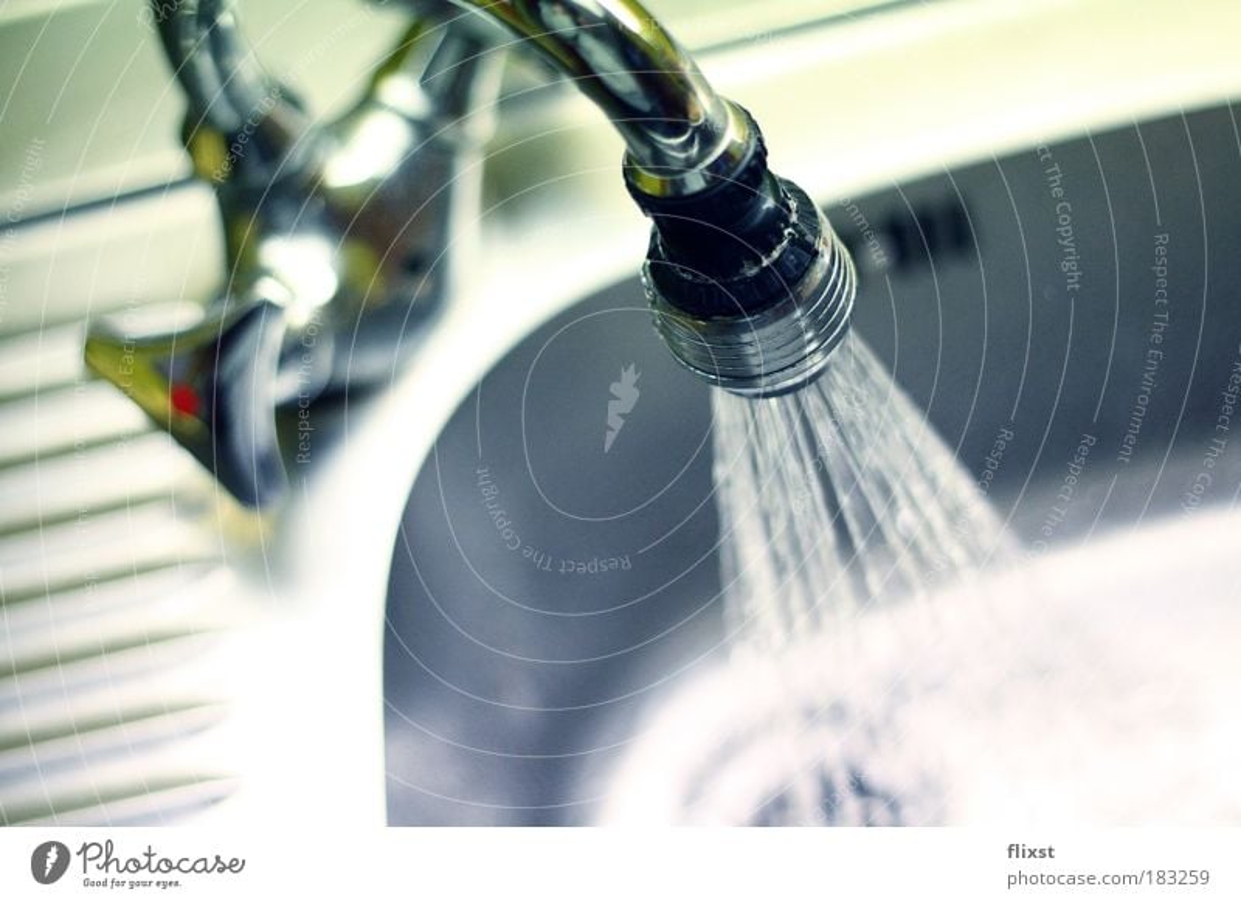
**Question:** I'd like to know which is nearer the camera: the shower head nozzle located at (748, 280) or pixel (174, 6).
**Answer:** the shower head nozzle located at (748, 280)

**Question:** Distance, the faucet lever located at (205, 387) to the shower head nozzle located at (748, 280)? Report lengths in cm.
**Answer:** 16.8 centimeters

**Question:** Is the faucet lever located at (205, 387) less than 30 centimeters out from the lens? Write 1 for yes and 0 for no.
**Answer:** 0

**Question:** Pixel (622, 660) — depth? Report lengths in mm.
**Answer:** 534 millimeters

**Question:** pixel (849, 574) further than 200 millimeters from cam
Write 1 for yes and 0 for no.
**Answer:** 1

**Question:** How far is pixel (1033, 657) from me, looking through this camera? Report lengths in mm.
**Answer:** 507 millimeters

